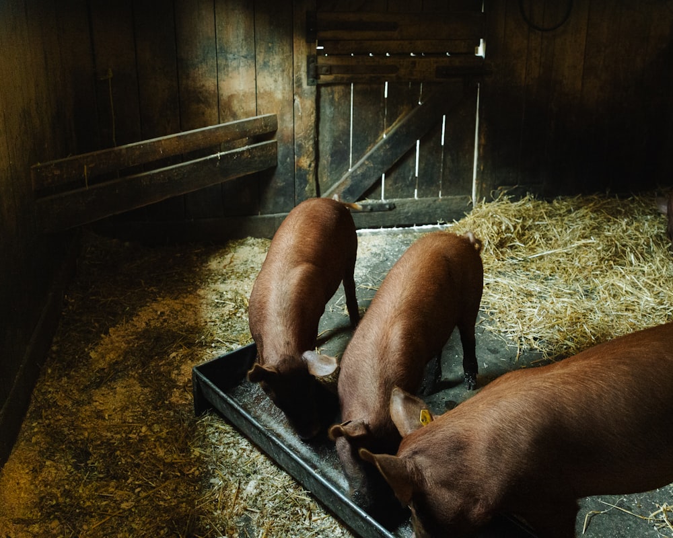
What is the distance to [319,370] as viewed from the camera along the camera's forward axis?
10.5 feet

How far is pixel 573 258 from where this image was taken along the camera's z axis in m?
5.78

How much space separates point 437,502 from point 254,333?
5.16 ft

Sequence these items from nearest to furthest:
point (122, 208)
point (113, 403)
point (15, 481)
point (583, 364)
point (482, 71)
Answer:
point (583, 364) → point (15, 481) → point (113, 403) → point (122, 208) → point (482, 71)

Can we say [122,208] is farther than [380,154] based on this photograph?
No

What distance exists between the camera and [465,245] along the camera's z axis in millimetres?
3936

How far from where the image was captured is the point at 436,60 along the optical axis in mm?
6363

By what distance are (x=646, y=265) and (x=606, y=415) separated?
142 inches

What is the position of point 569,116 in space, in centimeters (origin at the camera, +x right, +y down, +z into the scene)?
(242, -158, 691)

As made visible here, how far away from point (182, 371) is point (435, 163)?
12.0 ft

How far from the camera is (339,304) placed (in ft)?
17.1

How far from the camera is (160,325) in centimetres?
473

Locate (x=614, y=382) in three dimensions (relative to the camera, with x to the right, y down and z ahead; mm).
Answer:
(1048, 431, 2510)

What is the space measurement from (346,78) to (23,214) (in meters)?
3.32

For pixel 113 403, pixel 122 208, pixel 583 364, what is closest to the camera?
pixel 583 364

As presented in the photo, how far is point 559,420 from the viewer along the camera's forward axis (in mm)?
2467

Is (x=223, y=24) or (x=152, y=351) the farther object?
(x=223, y=24)

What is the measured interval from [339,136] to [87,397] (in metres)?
3.58

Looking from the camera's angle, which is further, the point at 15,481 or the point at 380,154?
the point at 380,154

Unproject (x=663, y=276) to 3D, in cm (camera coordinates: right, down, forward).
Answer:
(268, 6, 544)

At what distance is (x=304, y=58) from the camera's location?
239 inches

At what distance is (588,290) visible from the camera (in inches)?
208

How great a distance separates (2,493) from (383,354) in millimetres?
1904
